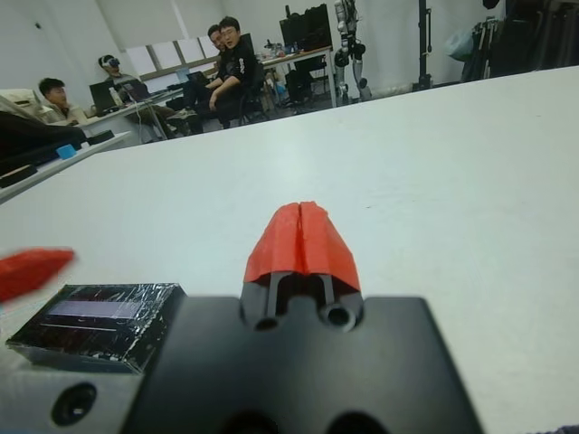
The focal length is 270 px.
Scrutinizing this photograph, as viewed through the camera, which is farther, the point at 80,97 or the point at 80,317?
the point at 80,97

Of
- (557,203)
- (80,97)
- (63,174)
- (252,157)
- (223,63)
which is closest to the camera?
(557,203)

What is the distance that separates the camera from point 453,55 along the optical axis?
2.40 m

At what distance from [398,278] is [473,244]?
58 millimetres

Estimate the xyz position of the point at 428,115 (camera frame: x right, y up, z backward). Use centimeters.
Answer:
(21.1, 19.3, -43.7)

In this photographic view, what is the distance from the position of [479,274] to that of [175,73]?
4653 mm

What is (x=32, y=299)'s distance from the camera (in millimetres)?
256

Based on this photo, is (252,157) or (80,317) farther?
(252,157)

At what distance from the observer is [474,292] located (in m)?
0.15

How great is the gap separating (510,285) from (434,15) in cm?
333.9

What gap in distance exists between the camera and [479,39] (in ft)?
6.76

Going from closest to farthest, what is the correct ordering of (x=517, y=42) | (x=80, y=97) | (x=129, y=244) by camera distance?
1. (x=129, y=244)
2. (x=517, y=42)
3. (x=80, y=97)

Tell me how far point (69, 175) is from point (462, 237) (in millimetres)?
913

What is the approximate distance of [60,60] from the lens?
274.5 centimetres

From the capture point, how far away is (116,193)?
0.48m

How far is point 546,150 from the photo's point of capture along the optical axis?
0.26 m

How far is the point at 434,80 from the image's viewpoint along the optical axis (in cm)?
275.7

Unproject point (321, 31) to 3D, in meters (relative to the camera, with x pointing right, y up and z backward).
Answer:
(0.241, 2.103, -2.780)

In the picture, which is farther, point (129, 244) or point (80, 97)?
point (80, 97)

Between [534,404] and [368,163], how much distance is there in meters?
0.28

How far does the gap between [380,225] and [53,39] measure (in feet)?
13.47

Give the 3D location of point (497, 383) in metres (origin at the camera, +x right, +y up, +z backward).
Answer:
(0.084, -0.063, -0.113)

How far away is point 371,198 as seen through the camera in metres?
0.26
